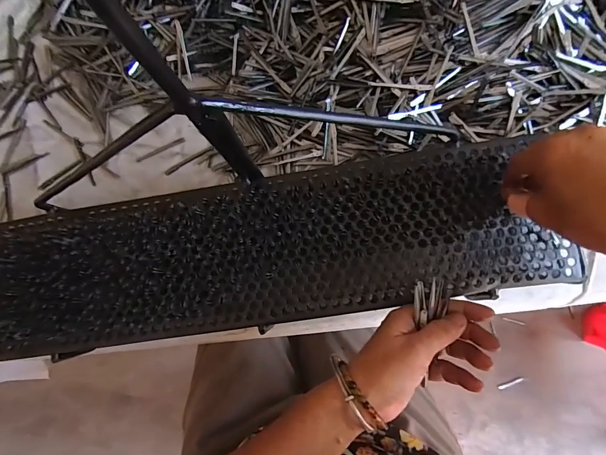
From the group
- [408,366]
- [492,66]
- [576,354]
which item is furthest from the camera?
[576,354]

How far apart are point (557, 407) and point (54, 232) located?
121.7cm

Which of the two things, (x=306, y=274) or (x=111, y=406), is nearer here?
(x=306, y=274)

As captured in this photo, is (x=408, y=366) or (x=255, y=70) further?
(x=255, y=70)

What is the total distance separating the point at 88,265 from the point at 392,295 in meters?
0.293

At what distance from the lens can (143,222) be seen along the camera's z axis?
33.9 cm

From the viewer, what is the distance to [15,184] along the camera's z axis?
0.438 metres

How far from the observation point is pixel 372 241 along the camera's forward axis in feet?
1.061

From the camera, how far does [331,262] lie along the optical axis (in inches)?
12.74

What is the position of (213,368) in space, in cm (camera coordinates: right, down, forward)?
(-11.6, 18.2, 43.9)

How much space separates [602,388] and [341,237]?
40.93 inches

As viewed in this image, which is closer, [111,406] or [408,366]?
[408,366]

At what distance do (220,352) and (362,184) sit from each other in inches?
11.31

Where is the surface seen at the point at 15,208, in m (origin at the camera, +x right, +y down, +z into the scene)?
(-0.370, -0.024, 0.430)

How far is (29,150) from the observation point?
442 mm

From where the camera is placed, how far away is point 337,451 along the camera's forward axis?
0.913 ft

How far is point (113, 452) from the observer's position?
3.375 feet

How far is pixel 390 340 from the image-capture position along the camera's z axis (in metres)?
0.277

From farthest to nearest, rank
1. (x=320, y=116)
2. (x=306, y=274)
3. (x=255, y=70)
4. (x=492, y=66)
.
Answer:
(x=255, y=70)
(x=492, y=66)
(x=306, y=274)
(x=320, y=116)

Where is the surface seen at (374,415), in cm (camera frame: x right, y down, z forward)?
(5.4, 14.2, 26.1)

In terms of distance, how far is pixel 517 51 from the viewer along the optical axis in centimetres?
38.3

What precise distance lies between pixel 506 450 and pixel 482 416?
0.109 metres

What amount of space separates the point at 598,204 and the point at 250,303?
0.273m
